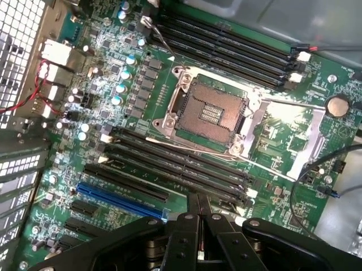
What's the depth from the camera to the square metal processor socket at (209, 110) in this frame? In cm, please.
22.2 cm, roughly.
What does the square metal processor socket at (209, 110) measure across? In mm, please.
Probably around 59 mm.
